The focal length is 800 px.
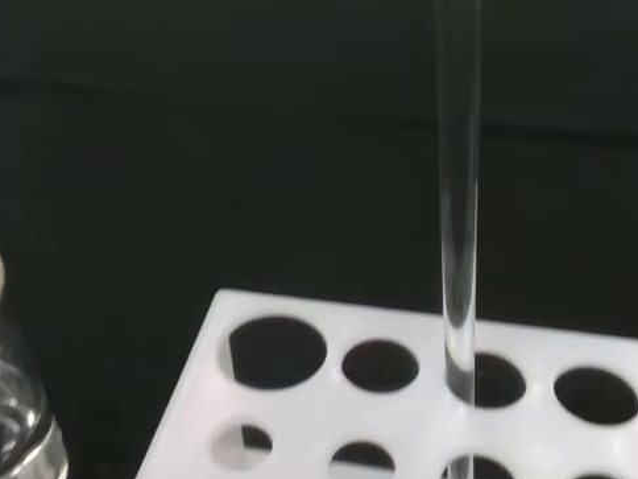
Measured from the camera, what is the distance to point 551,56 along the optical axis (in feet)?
1.75

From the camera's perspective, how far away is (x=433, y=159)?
1.475 feet

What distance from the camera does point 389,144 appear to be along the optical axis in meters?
0.46

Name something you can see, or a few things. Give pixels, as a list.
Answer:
- upright glass rod (459, 199)

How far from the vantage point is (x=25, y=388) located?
0.26 m

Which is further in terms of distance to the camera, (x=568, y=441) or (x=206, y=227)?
(x=206, y=227)

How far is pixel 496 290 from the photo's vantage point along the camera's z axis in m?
0.37

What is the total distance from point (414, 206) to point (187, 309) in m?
0.13

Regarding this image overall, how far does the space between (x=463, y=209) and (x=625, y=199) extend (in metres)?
0.27

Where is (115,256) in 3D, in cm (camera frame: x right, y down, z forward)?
(-10.0, 0.8, 39.4)

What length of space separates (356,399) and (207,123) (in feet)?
1.00

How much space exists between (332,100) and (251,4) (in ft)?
0.50

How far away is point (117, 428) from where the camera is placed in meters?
0.32

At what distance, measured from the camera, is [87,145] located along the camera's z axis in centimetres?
47.0

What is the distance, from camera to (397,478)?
0.19 m

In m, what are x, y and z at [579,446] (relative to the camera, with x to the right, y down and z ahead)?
(0.064, 0.051, 0.198)

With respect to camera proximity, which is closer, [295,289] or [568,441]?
[568,441]

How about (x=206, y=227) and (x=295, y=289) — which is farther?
(x=206, y=227)
